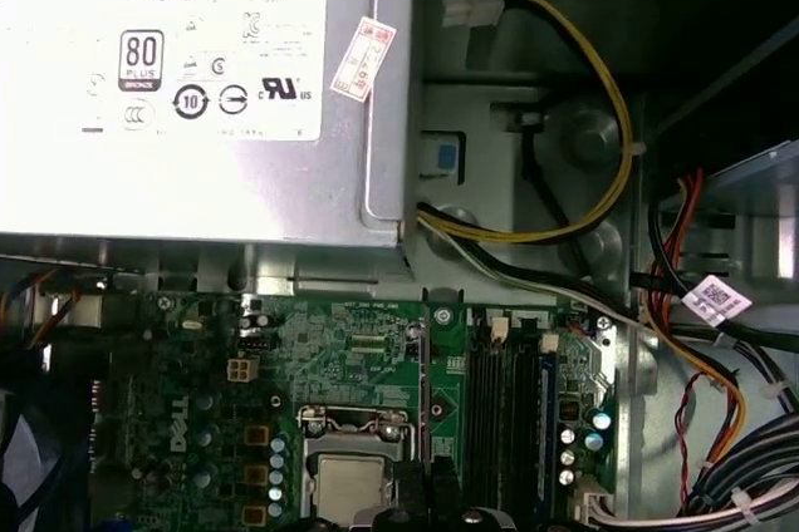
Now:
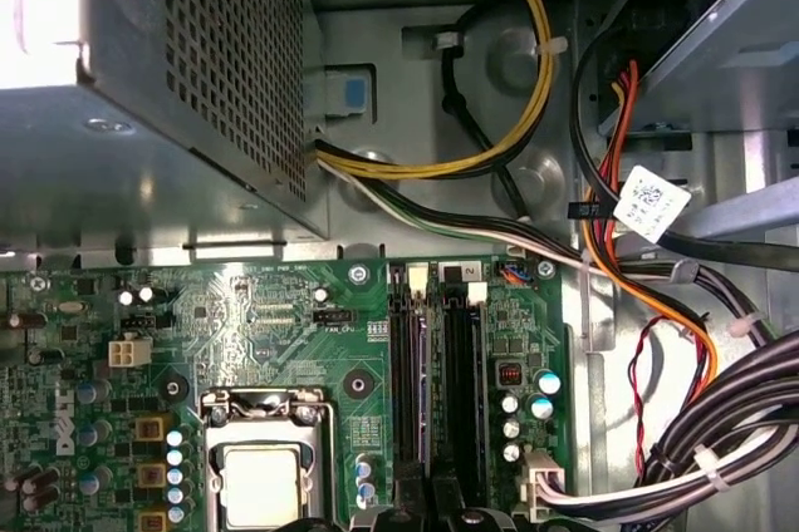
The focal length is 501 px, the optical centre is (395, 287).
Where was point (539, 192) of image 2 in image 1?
[598, 253]
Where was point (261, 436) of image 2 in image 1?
[352, 448]
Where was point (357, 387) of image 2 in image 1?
[435, 411]
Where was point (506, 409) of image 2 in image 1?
[564, 440]
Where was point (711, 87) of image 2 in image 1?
[761, 191]
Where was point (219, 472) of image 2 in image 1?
[313, 476]
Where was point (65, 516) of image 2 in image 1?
[175, 503]
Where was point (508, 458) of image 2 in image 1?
[562, 482]
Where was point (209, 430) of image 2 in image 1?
[306, 440]
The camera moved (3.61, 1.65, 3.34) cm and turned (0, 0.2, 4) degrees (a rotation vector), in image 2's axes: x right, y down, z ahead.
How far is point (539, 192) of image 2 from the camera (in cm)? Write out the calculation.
Match in image 1: (598, 253)
Lens distortion: small
Without the rotation = (598, 253) rotated by (0, -0.2, -4) degrees = (593, 239)
Shift in x = 593 - 539 = 54 px
Pixels from centre = 593 - 395 = 198 px
Depth = (focal length · move right - pixels from centre · move ahead) / shift = (501 · 3.61 - 198 · 3.34) / 54 = (1808.61 - 661.32) / 54 = 1147.29 / 54 = 21.2 cm
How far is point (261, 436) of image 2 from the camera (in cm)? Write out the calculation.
Match in image 1: (352, 448)
Lens distortion: small
Without the rotation = (352, 448) rotated by (0, -0.2, -4) degrees = (362, 451)
Shift in x = 362 - 261 = 101 px
Pixels from centre = 362 - 395 = -33 px
Depth = (focal length · move right - pixels from centre · move ahead) / shift = (501 · 3.61 - (-33) · 3.34) / 101 = (1808.61 - (-110.22)) / 101 = 1918.83 / 101 = 19.0 cm
